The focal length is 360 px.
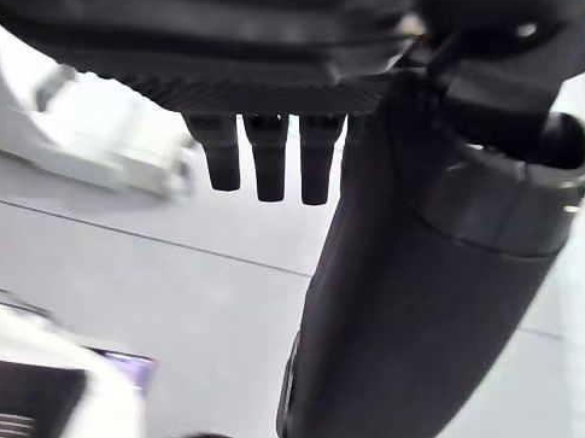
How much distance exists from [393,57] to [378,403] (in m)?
0.068

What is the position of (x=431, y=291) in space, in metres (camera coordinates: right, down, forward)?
(0.024, 0.012, 0.060)

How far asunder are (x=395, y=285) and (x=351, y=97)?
0.037 m

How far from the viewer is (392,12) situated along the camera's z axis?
48 millimetres

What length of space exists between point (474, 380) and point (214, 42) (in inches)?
3.00

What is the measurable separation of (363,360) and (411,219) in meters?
0.033

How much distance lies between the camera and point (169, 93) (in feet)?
0.255

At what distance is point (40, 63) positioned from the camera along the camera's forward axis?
3.010 feet

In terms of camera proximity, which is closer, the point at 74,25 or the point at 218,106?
the point at 74,25

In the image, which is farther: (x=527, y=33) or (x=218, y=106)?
(x=218, y=106)

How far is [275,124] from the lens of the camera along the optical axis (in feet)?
0.388

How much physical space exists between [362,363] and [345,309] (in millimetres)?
12

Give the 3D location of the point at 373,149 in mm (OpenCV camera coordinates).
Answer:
(14, -12, 62)

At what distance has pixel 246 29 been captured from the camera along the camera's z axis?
0.165 feet

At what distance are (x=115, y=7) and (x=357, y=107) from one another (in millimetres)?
44

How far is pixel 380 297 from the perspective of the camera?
0.214ft

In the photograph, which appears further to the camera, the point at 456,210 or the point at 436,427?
the point at 436,427

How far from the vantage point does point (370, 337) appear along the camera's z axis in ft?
0.228

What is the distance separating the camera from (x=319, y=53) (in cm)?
5.3

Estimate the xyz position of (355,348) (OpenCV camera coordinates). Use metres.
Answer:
(0.013, 0.026, 0.073)

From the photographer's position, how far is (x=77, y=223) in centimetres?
120.0
